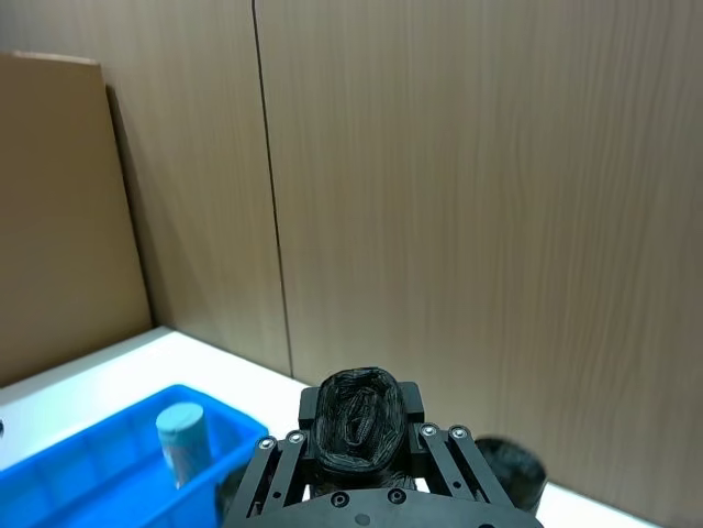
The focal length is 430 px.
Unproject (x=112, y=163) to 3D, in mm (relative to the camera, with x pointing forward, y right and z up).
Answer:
(803, -442, 189)

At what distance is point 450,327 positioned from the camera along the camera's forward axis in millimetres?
486

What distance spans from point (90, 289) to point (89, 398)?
0.229 meters

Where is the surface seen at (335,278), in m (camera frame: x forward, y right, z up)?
(0.573, -0.018, -0.019)

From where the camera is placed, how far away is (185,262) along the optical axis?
30.99 inches

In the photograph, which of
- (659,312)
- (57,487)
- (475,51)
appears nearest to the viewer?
(659,312)

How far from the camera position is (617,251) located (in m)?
0.365

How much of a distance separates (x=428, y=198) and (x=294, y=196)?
19.8cm

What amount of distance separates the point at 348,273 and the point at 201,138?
0.324m

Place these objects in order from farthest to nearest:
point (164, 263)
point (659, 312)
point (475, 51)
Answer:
point (164, 263)
point (475, 51)
point (659, 312)

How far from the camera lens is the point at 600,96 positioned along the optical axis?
13.53 inches

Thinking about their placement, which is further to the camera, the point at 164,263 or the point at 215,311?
the point at 164,263

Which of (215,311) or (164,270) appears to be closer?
(215,311)

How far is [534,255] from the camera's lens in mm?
409

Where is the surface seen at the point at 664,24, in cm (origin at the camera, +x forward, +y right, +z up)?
(31.0, 22.7, 17.3)

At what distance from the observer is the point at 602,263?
37.4 centimetres

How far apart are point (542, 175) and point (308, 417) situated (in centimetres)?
33.3

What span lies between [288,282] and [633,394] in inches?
17.02

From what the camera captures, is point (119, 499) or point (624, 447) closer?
point (624, 447)

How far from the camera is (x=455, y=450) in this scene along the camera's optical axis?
136mm

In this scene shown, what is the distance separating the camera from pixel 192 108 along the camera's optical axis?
655 millimetres

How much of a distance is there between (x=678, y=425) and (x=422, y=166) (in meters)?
0.331

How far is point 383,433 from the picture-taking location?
5.36 inches
